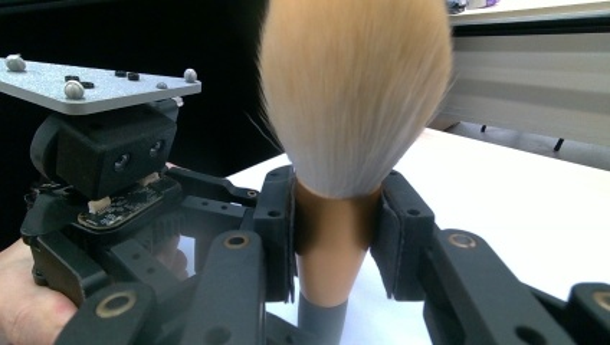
> Checking: how far is the spot at pixel (22, 293) from my camera right now?
12.4 centimetres or so.
> please estimate depth for the spot at pixel (387, 92)
It's roughly 6.1 centimetres from the lens.
> Which is at less depth: the spot at pixel (327, 173) or the spot at pixel (607, 164)?
It looks like the spot at pixel (327, 173) is nearer.
> Estimate the distance from the camera to the spot at pixel (226, 181).
The camera is 18.2 centimetres from the spot at pixel (226, 181).
> Compute the norm of the vector from the spot at pixel (226, 181) to the spot at pixel (320, 226).
Approximately 10.8 centimetres.
